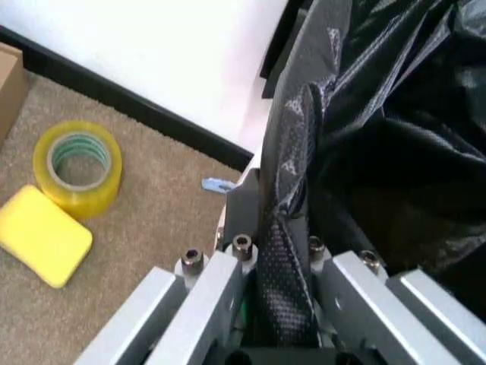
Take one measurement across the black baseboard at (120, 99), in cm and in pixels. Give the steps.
Real size ≈ 4.4 cm
Endpoints: (116, 109), (126, 89)
Apparent size = sqrt((126 - 116)^2 + (109 - 89)^2) = 22 px
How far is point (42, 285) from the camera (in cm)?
34.5
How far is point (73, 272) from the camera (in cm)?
36.6
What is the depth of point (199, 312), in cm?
6.7
